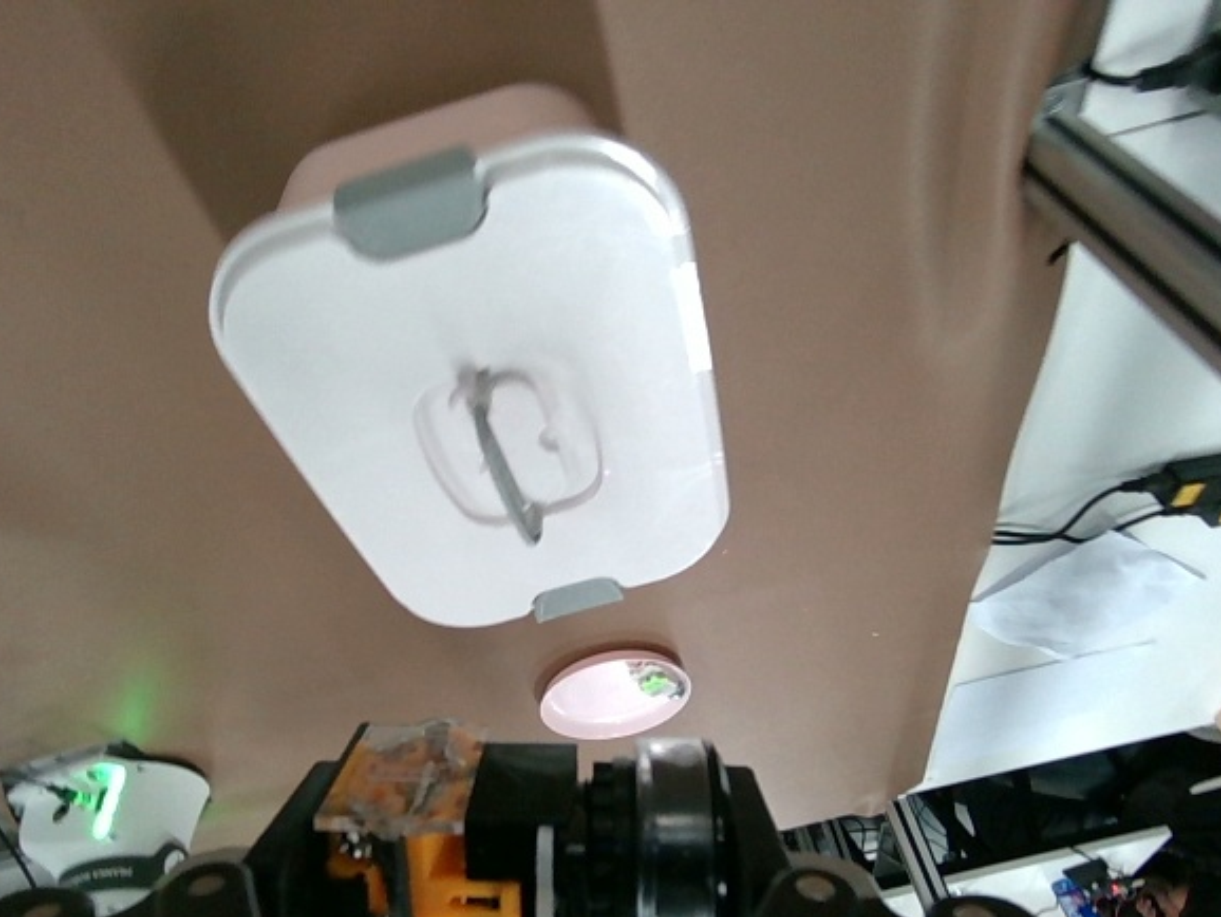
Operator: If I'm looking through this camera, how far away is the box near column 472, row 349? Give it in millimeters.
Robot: 421 mm or so.
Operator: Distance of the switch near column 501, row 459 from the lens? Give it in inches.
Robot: 18.8 in.
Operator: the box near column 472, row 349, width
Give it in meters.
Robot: That'd be about 0.238 m.
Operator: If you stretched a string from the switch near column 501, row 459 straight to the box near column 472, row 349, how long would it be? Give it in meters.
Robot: ~0.079 m
